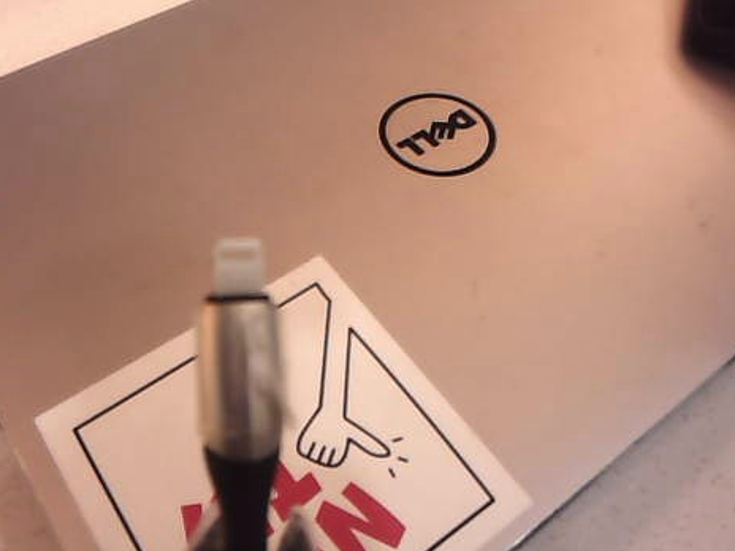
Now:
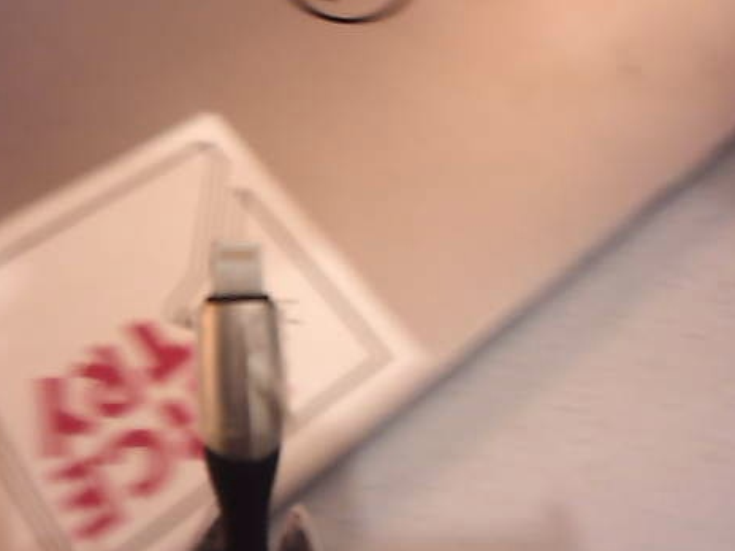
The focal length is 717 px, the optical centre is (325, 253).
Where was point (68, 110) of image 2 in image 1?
[193, 253]
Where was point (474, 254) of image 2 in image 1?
[565, 398]
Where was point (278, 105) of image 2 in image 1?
[378, 251]
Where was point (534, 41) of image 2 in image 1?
[610, 195]
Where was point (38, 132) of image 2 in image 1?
[168, 273]
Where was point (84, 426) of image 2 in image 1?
out of view
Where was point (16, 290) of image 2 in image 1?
[150, 421]
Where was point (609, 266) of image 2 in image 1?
[690, 409]
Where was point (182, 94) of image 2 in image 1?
[293, 239]
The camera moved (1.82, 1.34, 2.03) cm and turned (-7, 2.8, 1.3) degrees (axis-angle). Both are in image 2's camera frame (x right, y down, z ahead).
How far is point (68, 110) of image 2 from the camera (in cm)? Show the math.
In image 1: (193, 253)
Lens distortion: small
With the camera's turn undone = (193, 253) rotated by (7, -2.8, -1.3) degrees = (154, 168)
Parallax in x = 154 - 68 = 86 px
Pixels from centre = 154 - 325 = -171 px
Depth = (focal length * move right - pixels from centre * move ahead) / parallax = (717 * 1.82 - (-171) * 2.03) / 86 = (1304.94 - (-347.13)) / 86 = 1652.07 / 86 = 19.2 cm
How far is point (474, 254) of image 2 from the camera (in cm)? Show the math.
In image 1: (565, 398)
Lens distortion: small
With the camera's turn undone = (565, 398) rotated by (7, -2.8, -1.3) degrees = (525, 302)
Parallax in x = 525 - 474 = 51 px
Pixels from centre = 525 - 325 = 200 px
Depth = (focal length * move right - pixels from centre * move ahead) / parallax = (717 * 1.82 - 200 * 2.03) / 51 = (1304.94 - 406) / 51 = 898.94 / 51 = 17.6 cm
